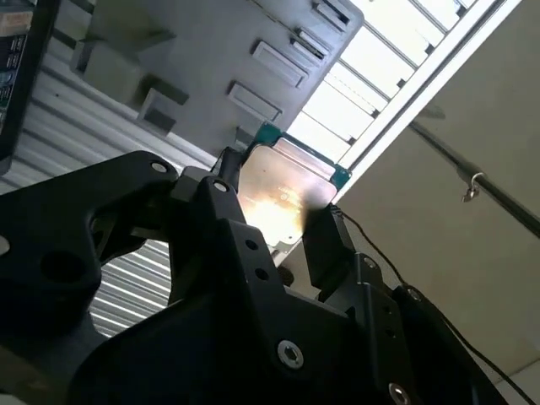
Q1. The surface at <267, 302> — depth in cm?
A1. 7cm.

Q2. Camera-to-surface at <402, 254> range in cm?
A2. 160cm.

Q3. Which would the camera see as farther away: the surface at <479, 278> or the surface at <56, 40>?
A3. The surface at <479, 278>.

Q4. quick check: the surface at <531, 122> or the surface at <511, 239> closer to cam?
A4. The surface at <531, 122>.

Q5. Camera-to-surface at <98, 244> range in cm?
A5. 9cm.

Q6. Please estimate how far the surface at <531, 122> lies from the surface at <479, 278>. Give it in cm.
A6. 81cm.

